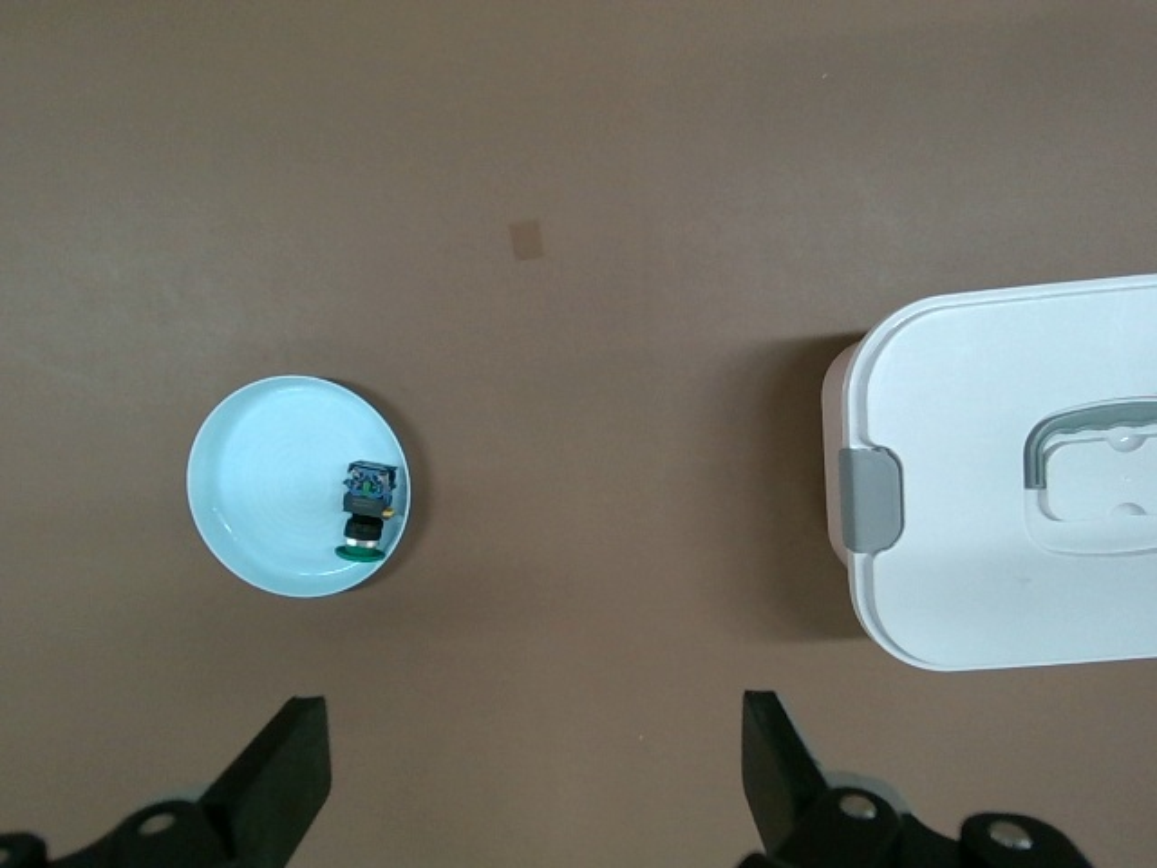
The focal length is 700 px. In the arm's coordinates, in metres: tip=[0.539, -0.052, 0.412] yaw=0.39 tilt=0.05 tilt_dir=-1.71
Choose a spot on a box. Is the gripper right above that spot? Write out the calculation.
Box: pixel (1013, 489)
Going straight down, the gripper lands at: (585, 449)
Gap right in the picture ≈ 0.267 m
Gap up in the picture ≈ -0.007 m
Picture right, in the arm's axes = (cos(yaw), sin(yaw)) = (cos(0.39), sin(0.39)) = (0.925, 0.380)
Picture up, in the arm's axes = (-sin(yaw), cos(yaw)) = (-0.380, 0.925)
Move = gap right × picture right + gap up × picture up = 0.267 × (0.925, 0.380) + (-0.007) × (-0.380, 0.925) = (0.250, 0.095) m
New position = tip + move = (0.539, -0.052) + (0.250, 0.095) = (0.789, 0.043) m
Distance to move = √(0.250² + 0.095²) = 0.267 m
Lined up (within 0.02 m)? 0.267 ≥ 0.02, so no
